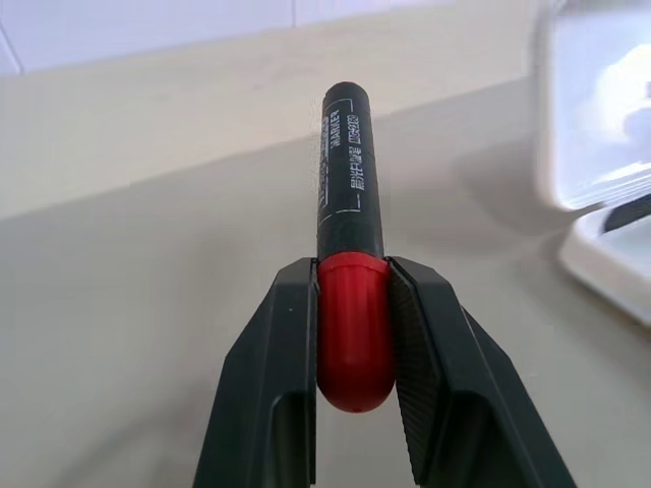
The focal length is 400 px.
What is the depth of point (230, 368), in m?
0.064
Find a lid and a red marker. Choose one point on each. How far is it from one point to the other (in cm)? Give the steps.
Lid: at (595, 53), depth ≈ 18.0 cm
Red marker: at (356, 353), depth ≈ 7.6 cm
Gap in the image plane ≈ 16.1 cm
Depth gap = 18.0 - 7.6 = 10.4 cm
Distance = sqrt(gap in the image plane^2 + depth gap^2) = sqrt(16.1^2 + 10.4^2) = 19.2 cm
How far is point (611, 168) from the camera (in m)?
0.197
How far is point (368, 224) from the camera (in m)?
0.103
